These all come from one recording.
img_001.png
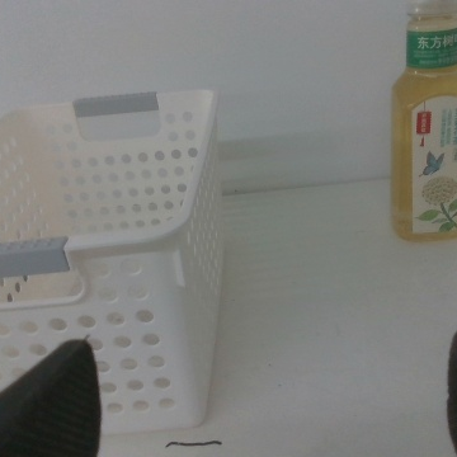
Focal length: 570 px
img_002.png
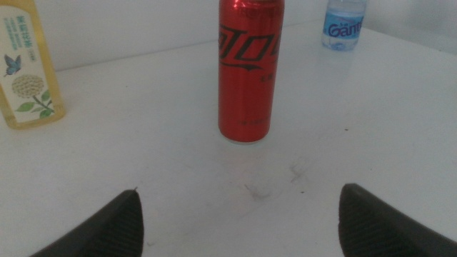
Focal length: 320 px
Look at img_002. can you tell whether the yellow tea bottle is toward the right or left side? left
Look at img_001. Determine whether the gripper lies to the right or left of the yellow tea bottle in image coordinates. left
